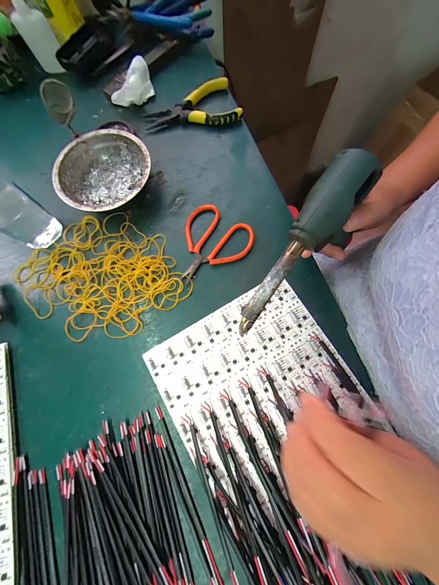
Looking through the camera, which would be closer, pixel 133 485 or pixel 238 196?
pixel 133 485

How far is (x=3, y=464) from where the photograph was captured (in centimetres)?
23.3

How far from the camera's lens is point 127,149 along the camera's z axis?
12.45 inches

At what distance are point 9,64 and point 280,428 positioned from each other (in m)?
0.66

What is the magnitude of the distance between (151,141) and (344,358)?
16.16 inches

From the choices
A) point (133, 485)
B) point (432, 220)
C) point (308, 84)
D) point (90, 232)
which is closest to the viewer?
point (432, 220)

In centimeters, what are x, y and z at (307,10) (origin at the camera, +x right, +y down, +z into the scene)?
(16.6, -53.0, 41.2)

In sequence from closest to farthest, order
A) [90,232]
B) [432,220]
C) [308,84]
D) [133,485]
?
[432,220] → [133,485] → [90,232] → [308,84]

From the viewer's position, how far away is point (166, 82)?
37.0 centimetres

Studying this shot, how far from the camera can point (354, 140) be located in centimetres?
83.9

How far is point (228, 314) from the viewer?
277 mm

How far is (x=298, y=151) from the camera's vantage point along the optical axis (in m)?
0.79

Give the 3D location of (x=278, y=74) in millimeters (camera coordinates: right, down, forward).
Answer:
(162, -596, 598)

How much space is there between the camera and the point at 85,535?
0.715ft

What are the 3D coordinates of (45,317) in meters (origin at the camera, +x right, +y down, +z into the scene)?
(-0.225, 0.033, 0.283)

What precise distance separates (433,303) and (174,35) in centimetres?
51.3

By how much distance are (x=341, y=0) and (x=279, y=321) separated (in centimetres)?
64.3

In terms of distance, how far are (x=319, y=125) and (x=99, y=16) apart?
639 millimetres

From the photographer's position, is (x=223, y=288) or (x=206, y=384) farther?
(x=223, y=288)

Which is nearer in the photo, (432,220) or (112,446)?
(432,220)

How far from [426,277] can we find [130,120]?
1.431ft

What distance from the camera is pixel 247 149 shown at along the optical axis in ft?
1.09

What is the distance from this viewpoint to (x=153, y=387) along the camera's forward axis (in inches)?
10.15
